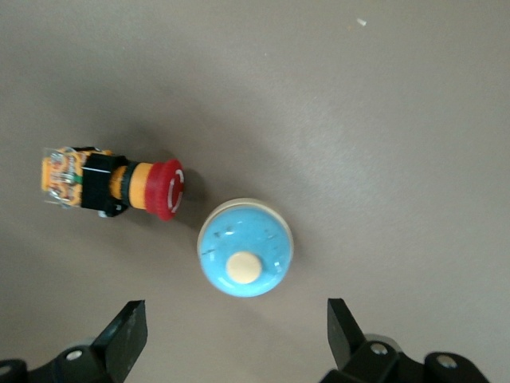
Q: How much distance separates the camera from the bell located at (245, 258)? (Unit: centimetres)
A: 18.2 centimetres
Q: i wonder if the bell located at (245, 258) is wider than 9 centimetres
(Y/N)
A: N
